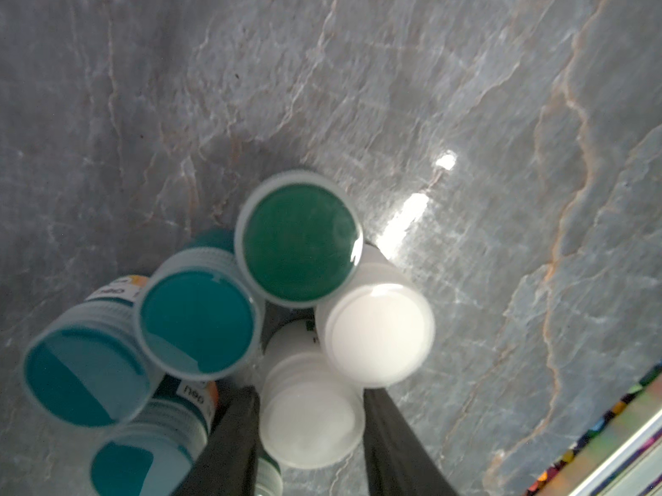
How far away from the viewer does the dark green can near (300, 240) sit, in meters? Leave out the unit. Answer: 0.071
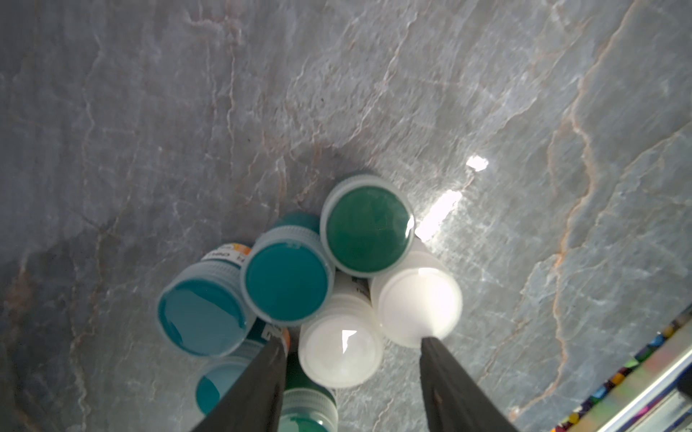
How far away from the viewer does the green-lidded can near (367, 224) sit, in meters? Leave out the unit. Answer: 0.082
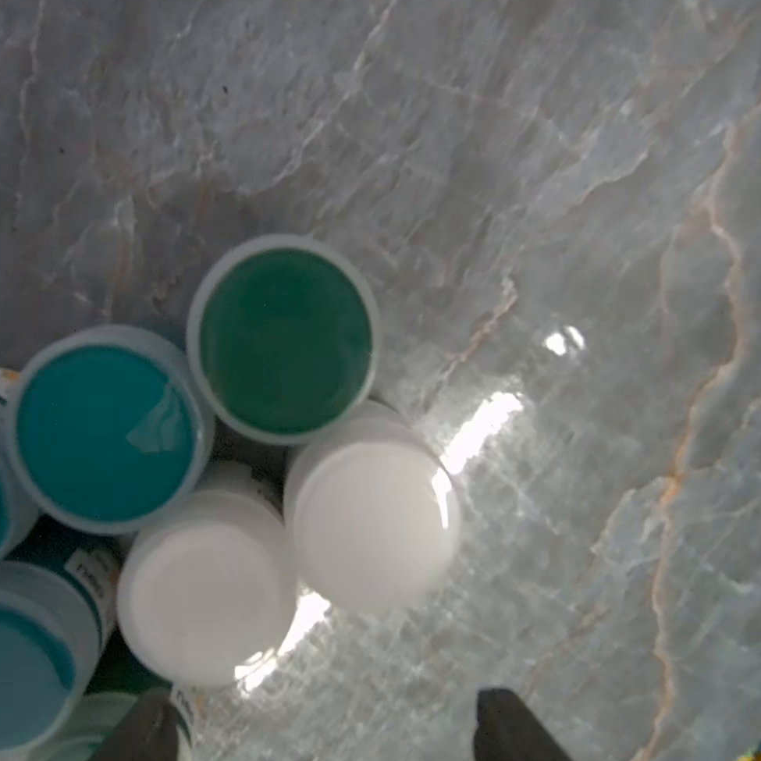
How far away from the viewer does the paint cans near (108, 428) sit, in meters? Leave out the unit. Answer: 0.088
